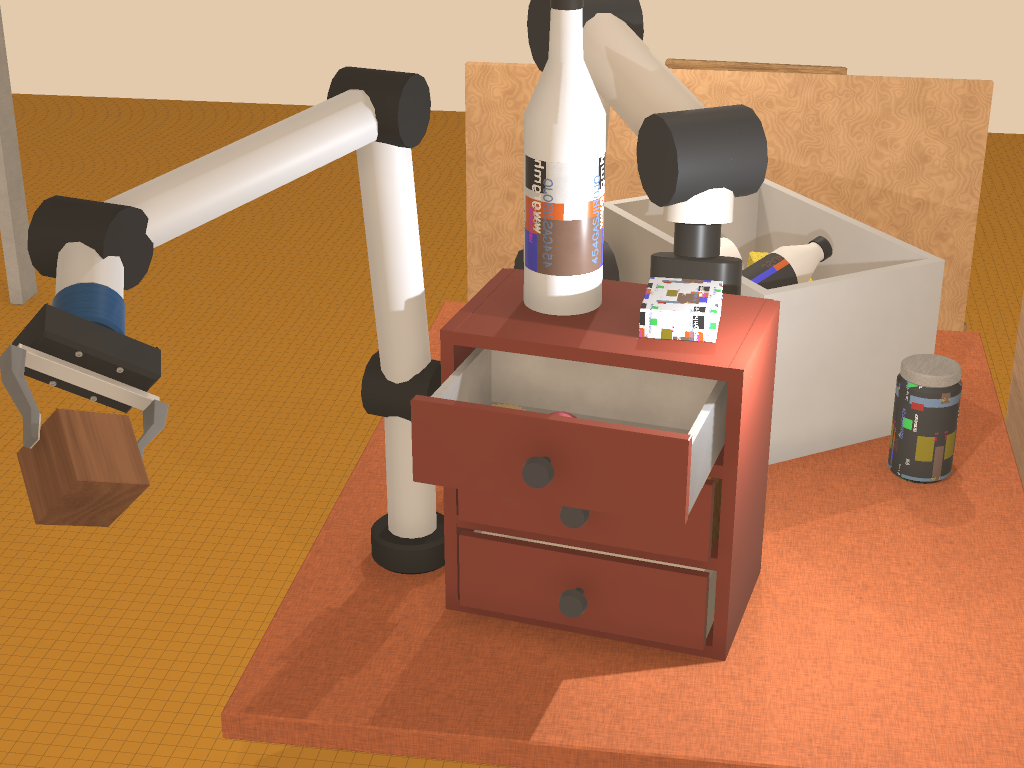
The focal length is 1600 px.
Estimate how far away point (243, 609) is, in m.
3.155
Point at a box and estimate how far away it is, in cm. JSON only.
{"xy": [681, 309], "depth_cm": 146.2}
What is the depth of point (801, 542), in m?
1.739
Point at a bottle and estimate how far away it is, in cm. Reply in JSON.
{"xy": [564, 176], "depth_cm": 146.9}
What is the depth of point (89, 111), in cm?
666.5
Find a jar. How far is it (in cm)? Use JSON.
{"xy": [925, 418], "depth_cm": 182.3}
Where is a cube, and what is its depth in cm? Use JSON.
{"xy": [83, 469], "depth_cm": 110.3}
